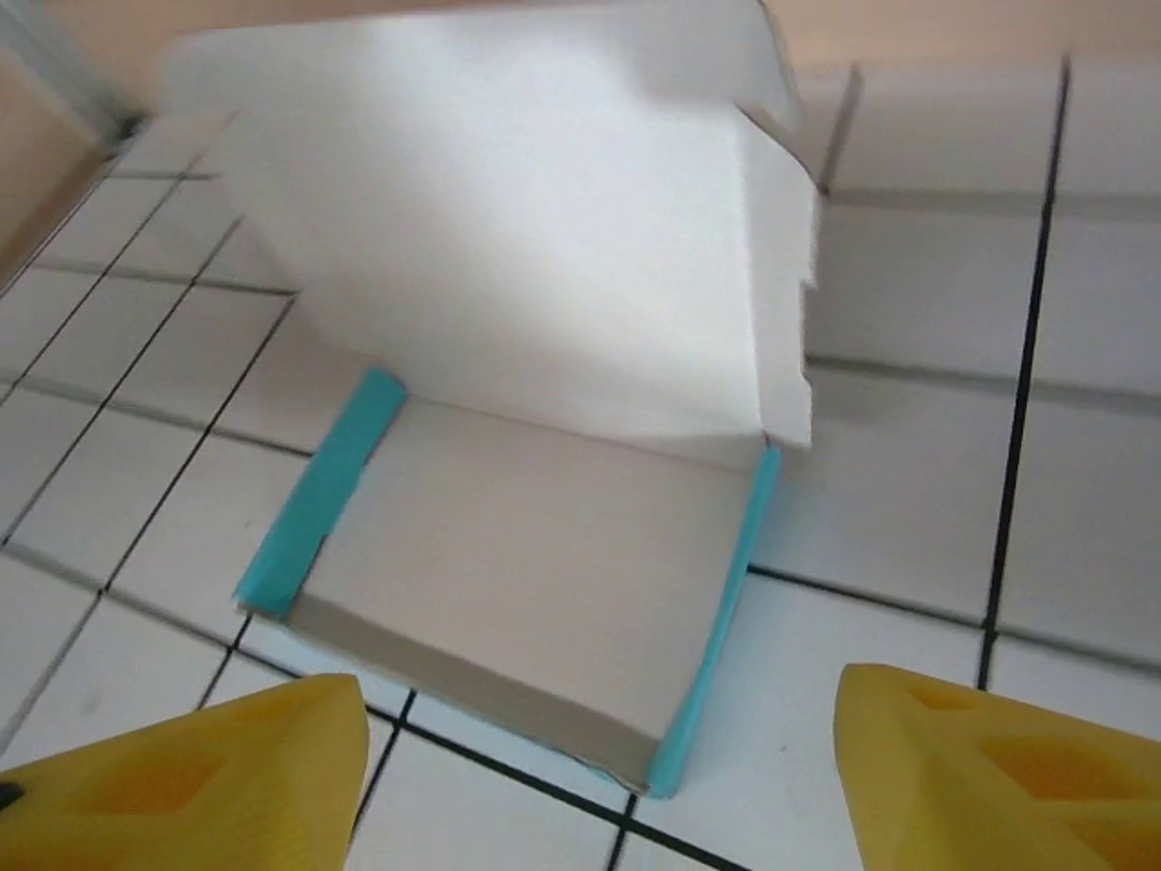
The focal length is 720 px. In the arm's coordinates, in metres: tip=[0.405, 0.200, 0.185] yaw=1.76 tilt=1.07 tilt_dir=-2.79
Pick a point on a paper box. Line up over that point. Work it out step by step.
Paper box: pixel (541, 207)
Spot straight below the gripper: (749, 830)
Gap right in the image ≈ -0.028 m
Gap up in the image ≈ 0.165 m
Image right, in the arm's axes = (cos(yaw), sin(yaw)) = (cos(1.76), sin(1.76)) = (-0.188, 0.982)
Image up, in the arm's axes = (-sin(yaw), cos(yaw)) = (-0.982, -0.188)
Move = gap right · image right + gap up · image up = -0.028 · (-0.188, 0.982) + 0.165 · (-0.982, -0.188) = (-0.157, -0.059) m
New position = tip + move = (0.405, 0.200) + (-0.157, -0.059) = (0.248, 0.141) m
Length of the move = √((-0.157)² + (-0.059)²) = 0.168 m
Lined up before the move (within 0.02 m)? 0.168 ≥ 0.02, so no
